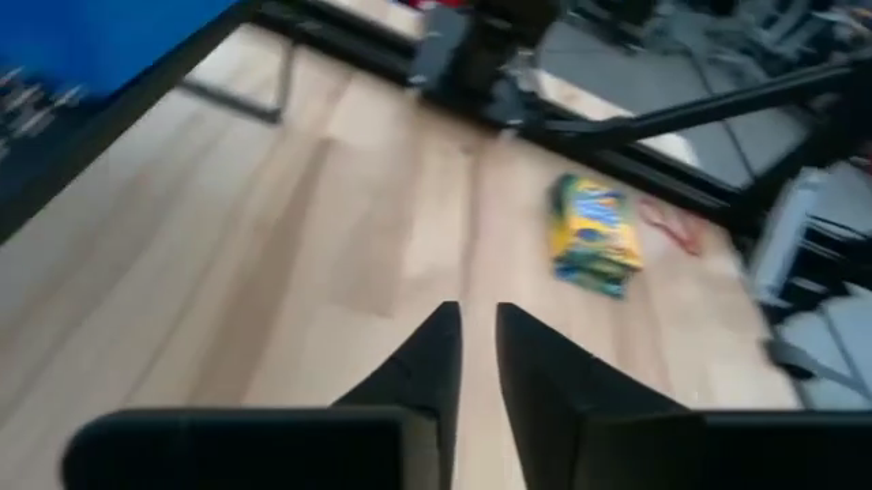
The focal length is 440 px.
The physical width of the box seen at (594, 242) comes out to eight centimetres.
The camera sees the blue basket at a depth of twelve centimetres.
